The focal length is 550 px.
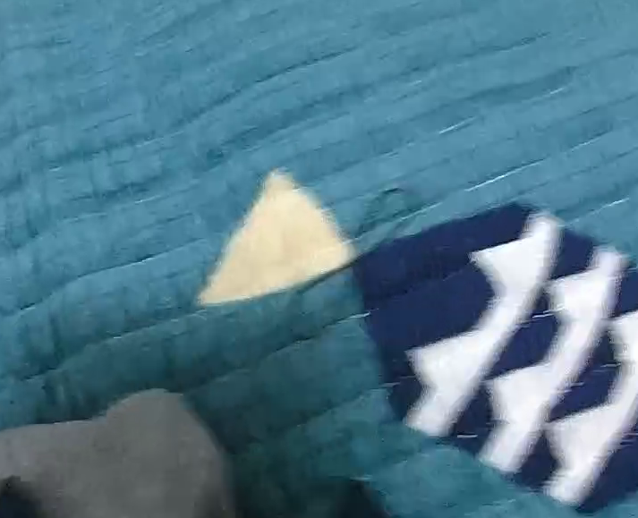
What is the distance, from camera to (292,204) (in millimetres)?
147

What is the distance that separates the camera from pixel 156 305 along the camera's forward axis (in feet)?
0.46

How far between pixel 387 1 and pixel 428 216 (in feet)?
0.26

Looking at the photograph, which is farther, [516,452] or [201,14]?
[201,14]

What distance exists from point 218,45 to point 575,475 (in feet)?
0.52

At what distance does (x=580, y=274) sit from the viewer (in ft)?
0.45

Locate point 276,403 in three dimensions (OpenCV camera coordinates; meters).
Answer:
(-0.010, 0.035, 0.130)

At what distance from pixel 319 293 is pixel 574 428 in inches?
2.95

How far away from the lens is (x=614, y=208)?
0.14m

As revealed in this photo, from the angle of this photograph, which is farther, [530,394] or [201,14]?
[201,14]

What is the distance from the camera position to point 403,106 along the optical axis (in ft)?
0.51

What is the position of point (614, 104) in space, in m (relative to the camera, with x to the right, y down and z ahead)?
(0.098, -0.052, 0.155)

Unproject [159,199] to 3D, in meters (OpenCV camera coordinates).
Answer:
(-0.044, -0.017, 0.150)

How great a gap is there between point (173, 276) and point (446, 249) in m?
0.07

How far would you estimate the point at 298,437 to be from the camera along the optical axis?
12.7cm

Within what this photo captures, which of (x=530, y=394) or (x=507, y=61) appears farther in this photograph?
(x=507, y=61)

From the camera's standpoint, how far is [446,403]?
0.13 m

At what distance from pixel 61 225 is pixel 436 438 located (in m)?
0.12

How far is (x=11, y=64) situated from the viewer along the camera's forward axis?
0.17m

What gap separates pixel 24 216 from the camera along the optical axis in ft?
0.49

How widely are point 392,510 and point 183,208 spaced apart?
0.10 m
